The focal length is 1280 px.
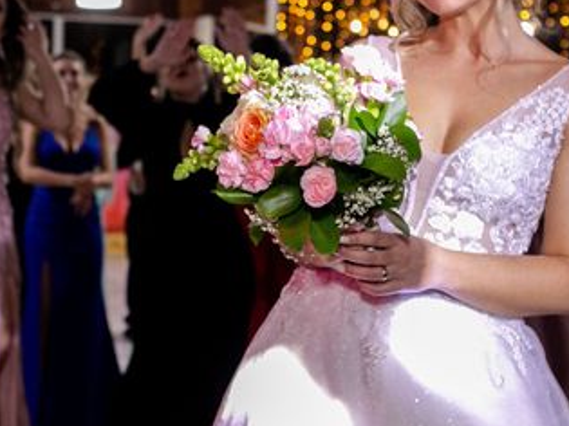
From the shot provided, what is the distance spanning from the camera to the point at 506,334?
178 cm

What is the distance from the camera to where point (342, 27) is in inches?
534

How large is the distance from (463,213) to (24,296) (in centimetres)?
424

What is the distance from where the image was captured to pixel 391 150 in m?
1.60

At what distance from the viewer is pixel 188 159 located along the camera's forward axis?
1671 millimetres

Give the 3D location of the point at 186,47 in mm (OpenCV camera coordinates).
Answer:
(-333, -564, 4347)

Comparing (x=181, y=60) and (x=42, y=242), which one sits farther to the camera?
(x=42, y=242)

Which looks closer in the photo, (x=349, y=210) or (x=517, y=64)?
(x=349, y=210)

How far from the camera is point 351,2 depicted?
1351 centimetres

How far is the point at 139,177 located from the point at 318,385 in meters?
3.42

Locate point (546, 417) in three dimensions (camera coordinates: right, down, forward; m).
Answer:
(0.35, 0.28, 1.75)

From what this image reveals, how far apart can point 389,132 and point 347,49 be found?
175 mm

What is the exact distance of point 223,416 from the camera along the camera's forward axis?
1769 mm

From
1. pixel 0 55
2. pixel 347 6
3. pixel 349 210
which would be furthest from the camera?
pixel 347 6

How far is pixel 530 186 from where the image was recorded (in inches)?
71.9

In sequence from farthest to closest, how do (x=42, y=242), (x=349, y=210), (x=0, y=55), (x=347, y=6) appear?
(x=347, y=6)
(x=42, y=242)
(x=0, y=55)
(x=349, y=210)

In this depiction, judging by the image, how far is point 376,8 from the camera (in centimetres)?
1313

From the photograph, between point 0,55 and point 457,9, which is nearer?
point 457,9

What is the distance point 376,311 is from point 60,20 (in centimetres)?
1811

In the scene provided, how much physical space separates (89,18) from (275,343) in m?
18.2

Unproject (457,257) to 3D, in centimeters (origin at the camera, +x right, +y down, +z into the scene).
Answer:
(23, 6, 171)

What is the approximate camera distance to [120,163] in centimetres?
461

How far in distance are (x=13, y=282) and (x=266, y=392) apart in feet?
8.23
